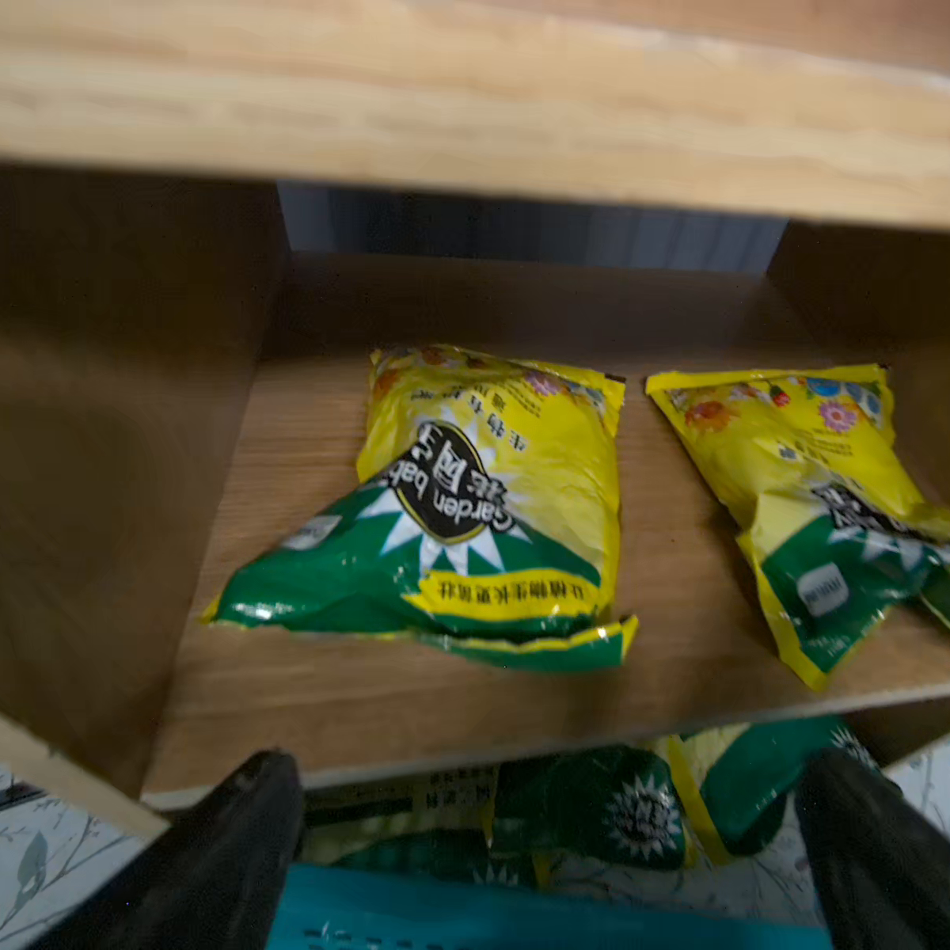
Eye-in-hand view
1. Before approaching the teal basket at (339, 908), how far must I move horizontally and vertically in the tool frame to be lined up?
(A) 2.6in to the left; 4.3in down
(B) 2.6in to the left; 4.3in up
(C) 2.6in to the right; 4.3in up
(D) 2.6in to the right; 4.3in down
A
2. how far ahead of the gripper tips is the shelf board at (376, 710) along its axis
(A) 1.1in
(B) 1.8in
B
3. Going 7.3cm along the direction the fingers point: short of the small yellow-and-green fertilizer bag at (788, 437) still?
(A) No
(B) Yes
B
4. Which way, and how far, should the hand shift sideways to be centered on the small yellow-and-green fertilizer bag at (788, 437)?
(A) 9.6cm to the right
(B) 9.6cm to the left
A
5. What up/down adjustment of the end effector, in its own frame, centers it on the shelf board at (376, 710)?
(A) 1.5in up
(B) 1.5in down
B
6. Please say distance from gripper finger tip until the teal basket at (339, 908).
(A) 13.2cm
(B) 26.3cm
A
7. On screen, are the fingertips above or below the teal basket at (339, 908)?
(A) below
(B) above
B
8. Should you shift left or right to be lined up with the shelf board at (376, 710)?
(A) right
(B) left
B
